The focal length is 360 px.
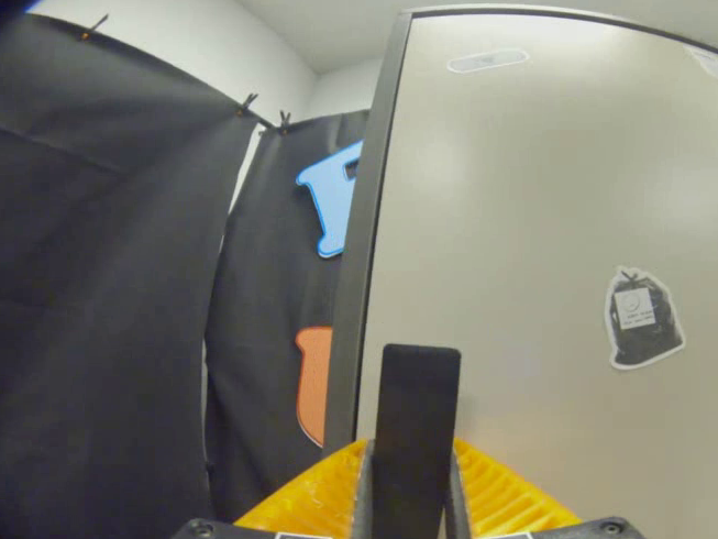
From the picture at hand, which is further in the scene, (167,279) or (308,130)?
(308,130)

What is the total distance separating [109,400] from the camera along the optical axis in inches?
18.76

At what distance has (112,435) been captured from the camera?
1.496 feet

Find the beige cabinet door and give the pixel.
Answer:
(577, 231)

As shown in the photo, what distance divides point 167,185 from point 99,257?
209 millimetres

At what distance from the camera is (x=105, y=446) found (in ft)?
1.434

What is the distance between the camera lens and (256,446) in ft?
1.951

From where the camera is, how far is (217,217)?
2.423ft

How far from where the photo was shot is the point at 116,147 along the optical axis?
1.715 feet

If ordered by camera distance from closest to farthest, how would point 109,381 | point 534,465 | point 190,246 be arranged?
1. point 534,465
2. point 109,381
3. point 190,246

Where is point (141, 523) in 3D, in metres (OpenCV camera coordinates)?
(-0.433, 0.494, 0.411)

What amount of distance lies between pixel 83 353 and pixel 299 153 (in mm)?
689

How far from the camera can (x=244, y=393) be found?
25.12 inches

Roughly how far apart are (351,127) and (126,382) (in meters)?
0.776

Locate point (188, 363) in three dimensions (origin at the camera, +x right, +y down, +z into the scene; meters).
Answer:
(-0.322, 0.183, 0.601)

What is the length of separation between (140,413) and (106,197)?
1.438 feet

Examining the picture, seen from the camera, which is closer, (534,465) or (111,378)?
(534,465)

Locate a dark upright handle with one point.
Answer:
[412,429]

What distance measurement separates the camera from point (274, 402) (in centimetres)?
63.7
